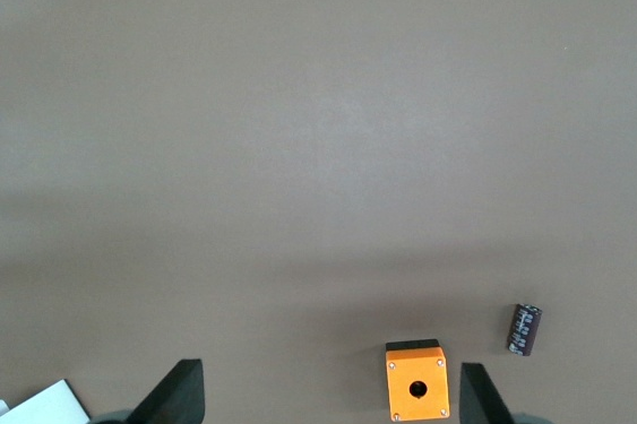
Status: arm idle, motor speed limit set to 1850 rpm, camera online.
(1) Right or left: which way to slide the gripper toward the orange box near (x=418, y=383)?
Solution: right
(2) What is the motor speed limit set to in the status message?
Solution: 1850 rpm
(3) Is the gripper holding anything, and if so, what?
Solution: The gripper doesn't appear to be holding anything, as its fingers are apart.
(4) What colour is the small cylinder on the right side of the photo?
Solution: Dark brown or black
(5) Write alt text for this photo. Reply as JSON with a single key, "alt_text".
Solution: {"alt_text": "A robot gripper's dark fingers above a plain grey-brown surface, with an orange box that has a round hole, a small dark cylinder and the corner of a white object."}
